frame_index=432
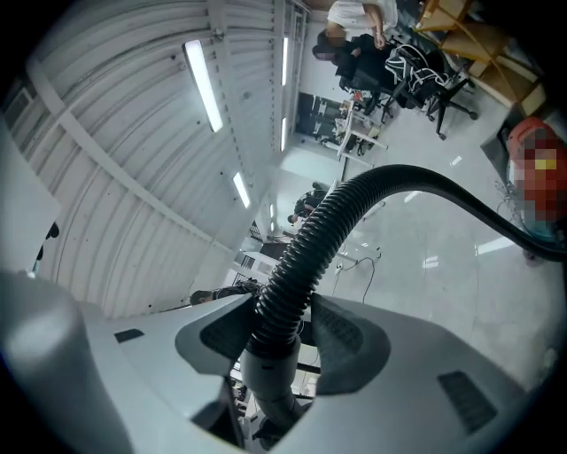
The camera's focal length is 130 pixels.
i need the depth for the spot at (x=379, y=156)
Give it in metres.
2.02 m.

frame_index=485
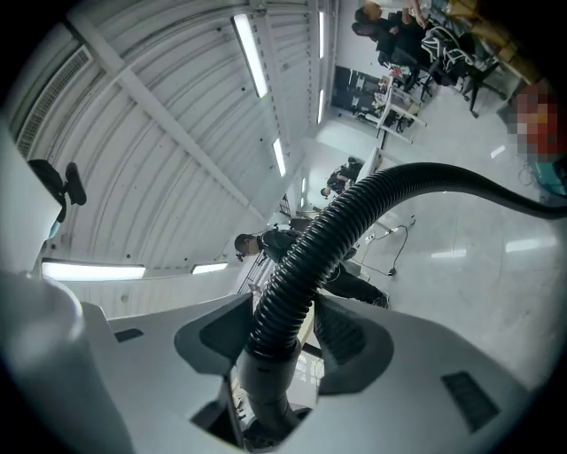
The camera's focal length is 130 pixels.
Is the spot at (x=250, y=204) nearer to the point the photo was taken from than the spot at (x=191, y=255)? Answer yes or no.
No.

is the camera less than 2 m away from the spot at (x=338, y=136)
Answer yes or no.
No.

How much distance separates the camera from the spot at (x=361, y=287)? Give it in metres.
1.04 m.

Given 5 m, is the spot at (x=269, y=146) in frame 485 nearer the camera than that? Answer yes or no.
Yes.

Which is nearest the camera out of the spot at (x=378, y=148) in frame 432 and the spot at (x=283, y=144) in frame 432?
The spot at (x=378, y=148) in frame 432.

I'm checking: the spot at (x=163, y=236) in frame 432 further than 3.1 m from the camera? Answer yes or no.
No.

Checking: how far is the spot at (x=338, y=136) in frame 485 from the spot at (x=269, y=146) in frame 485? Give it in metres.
2.74 m.

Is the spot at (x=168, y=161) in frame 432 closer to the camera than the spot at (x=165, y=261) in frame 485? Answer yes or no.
Yes.

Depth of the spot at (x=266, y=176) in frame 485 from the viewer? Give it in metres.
3.55 m.

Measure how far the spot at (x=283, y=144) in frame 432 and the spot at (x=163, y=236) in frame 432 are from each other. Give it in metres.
4.22 m.

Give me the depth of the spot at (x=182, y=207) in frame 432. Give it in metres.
1.90 m.

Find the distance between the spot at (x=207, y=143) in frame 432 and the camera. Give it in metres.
1.83 m.

